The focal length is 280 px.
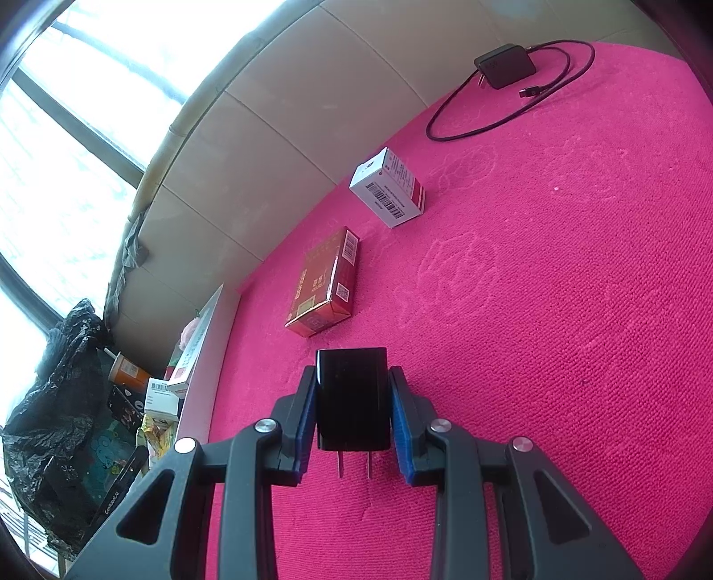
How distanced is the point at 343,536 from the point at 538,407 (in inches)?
4.13

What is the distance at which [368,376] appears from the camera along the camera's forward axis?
0.348 feet

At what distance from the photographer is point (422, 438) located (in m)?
0.07

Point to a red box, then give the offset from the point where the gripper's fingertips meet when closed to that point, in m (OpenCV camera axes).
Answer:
[322, 285], offset (-0.023, -0.049, 0.070)

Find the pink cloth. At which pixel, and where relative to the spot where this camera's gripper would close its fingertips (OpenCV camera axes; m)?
(556, 312), offset (0.082, -0.033, -0.040)

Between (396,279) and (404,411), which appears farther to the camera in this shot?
(396,279)

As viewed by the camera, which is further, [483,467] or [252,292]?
[252,292]

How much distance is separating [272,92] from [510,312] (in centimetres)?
41.5

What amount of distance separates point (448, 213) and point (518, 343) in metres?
0.11

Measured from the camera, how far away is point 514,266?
0.12 m

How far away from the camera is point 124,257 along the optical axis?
0.45 meters

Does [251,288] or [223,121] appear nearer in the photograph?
[223,121]

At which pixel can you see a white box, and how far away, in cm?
[387,188], 18.4 cm

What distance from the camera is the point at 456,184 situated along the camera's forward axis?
18.4cm

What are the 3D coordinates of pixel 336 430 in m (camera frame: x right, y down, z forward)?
(-0.006, 0.052, 0.103)

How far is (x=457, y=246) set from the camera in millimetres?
153

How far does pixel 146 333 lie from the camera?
58.7cm

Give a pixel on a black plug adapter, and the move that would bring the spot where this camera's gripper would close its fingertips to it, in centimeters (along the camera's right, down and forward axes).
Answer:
(351, 396), offset (-0.1, 0.0, -2.5)

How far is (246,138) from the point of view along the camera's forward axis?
1.133 feet

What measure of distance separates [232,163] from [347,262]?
30.9cm

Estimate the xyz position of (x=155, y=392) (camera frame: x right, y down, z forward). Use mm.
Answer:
(-269, 121, 289)
